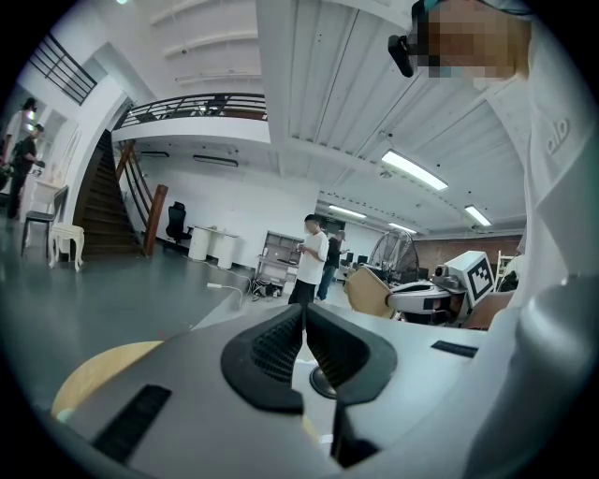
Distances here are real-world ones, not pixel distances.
Going straight from the point at 215,120 to the point at 401,197 covers 460 cm.
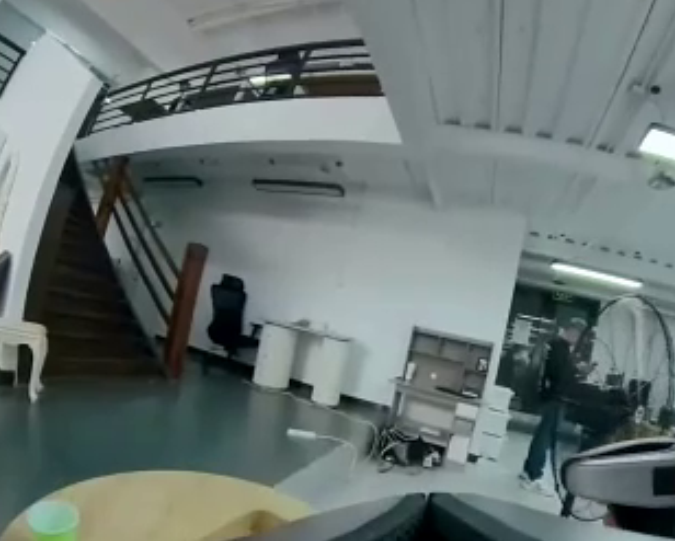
Going straight from the point at 627,487 to the point at 196,110 covers 473 cm.
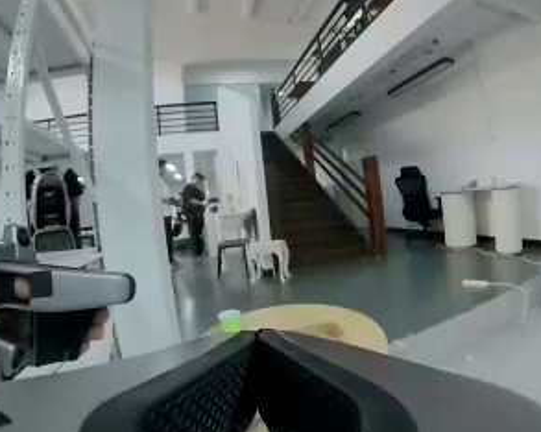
Going straight from the point at 311,2 to the point at 119,152 covers 764 cm.
